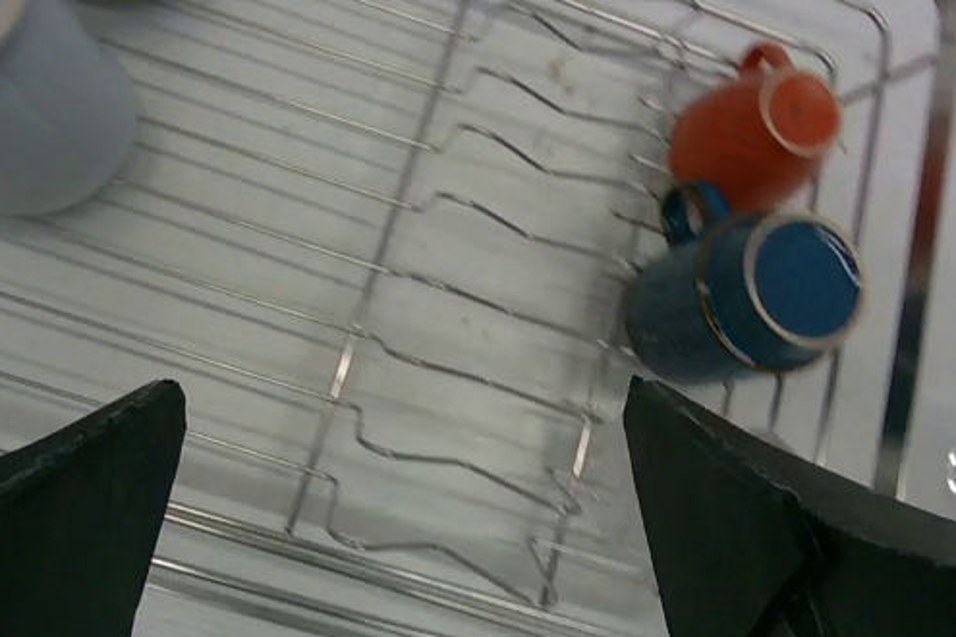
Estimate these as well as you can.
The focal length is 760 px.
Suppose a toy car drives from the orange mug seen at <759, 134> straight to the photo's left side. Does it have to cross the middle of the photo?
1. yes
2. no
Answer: 1. yes
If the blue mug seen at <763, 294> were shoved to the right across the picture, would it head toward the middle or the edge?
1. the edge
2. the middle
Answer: 1. the edge
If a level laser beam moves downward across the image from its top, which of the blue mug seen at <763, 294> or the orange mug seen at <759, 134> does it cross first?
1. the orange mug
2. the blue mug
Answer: 1. the orange mug
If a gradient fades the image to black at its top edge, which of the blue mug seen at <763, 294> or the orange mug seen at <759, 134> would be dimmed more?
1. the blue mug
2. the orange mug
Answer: 2. the orange mug
